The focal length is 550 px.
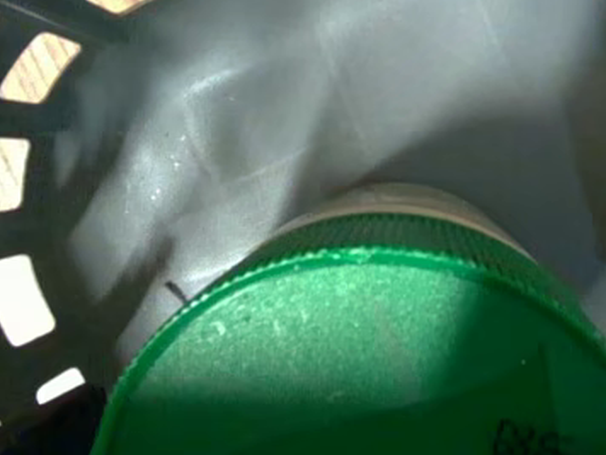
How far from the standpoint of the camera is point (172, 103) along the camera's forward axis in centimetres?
14.2

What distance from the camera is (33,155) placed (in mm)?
134

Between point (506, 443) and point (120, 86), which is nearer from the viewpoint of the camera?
point (506, 443)

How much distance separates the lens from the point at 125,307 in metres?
0.151

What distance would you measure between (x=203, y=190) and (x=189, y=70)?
0.097 feet

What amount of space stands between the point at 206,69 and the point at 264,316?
0.095m

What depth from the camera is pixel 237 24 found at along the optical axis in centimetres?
13.4

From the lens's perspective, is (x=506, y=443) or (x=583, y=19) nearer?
(x=506, y=443)

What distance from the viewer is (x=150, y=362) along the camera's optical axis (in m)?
0.064

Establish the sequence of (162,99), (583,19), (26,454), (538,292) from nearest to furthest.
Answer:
(538,292)
(26,454)
(583,19)
(162,99)

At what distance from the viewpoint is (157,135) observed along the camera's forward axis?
0.474ft

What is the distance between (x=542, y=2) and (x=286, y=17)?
60 millimetres

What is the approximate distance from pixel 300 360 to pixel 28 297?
95mm

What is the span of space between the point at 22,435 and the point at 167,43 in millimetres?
90

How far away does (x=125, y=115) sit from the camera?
143mm

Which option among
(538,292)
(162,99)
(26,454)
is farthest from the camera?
(162,99)

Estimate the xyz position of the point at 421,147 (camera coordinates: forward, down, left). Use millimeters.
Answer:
(134, -20, -29)

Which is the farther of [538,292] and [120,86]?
[120,86]

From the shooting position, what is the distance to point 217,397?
0.062m

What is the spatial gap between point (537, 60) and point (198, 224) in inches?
3.69

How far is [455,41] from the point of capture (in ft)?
0.419

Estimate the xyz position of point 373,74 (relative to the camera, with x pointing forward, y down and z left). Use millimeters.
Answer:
(133, -37, -18)

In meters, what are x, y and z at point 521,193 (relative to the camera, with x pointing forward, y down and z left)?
(0.130, -0.008, -0.054)
